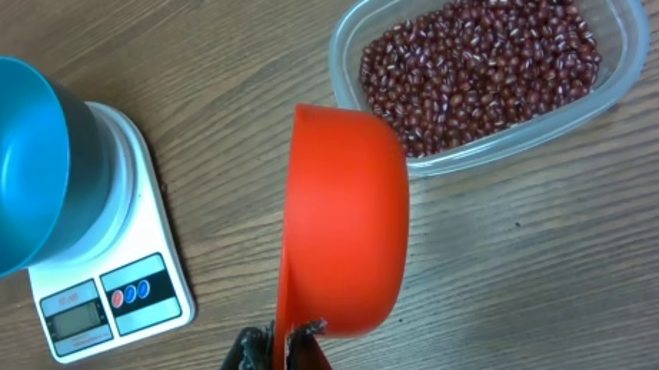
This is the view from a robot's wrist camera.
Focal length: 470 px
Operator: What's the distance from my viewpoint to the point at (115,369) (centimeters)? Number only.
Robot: 39.4
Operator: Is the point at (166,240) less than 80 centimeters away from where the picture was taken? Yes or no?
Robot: Yes
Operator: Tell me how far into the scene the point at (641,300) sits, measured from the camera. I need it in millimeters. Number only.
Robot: 297
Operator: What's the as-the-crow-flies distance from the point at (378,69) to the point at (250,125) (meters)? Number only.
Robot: 0.121
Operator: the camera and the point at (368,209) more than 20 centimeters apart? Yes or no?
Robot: No
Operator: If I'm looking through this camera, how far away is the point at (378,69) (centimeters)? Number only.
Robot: 31.0
